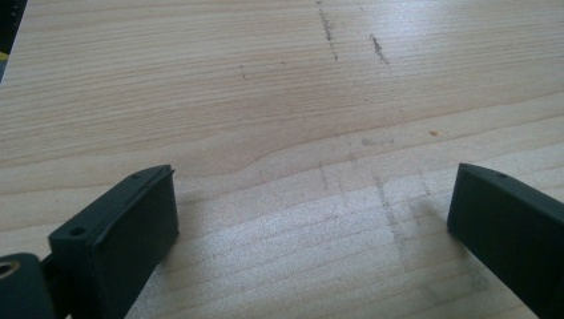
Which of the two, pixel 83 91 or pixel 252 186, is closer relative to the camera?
pixel 252 186

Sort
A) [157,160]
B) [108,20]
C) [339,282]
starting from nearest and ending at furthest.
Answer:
[339,282], [157,160], [108,20]

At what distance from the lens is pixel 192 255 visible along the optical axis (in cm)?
9.3

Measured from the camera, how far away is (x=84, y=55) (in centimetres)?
13.5

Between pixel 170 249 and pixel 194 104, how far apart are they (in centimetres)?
5.9

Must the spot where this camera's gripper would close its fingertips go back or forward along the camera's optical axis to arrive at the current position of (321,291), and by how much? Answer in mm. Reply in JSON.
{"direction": "back", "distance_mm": 25}

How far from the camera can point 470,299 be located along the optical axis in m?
0.09

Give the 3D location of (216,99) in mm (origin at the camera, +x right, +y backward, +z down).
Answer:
(-28, -122, -26)

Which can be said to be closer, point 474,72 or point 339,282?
point 339,282

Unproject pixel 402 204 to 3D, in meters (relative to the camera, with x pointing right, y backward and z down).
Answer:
(0.042, -0.101, 0.016)

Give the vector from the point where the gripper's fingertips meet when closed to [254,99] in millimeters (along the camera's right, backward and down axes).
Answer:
(-21, -9, -33)

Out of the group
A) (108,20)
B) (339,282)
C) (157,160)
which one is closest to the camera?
(339,282)

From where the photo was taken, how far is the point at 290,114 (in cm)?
11.8

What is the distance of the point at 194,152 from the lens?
0.364ft

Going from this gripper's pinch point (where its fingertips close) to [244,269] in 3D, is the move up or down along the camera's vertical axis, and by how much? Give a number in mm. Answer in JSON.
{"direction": "down", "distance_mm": 27}

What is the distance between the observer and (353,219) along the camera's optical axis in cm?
9.8

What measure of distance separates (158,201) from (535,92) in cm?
15.4

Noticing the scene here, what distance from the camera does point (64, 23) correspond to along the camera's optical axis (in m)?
0.14

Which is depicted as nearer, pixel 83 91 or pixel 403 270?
pixel 403 270

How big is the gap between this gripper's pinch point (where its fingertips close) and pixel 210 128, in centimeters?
4.3

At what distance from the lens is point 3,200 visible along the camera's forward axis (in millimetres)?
103

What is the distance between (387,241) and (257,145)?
58 mm

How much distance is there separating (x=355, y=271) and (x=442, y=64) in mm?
101

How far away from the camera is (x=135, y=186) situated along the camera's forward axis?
0.07 m

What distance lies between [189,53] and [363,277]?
4.69 inches

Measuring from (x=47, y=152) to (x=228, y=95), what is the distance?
74 mm

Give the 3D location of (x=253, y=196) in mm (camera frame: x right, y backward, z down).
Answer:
(-10, -103, 13)
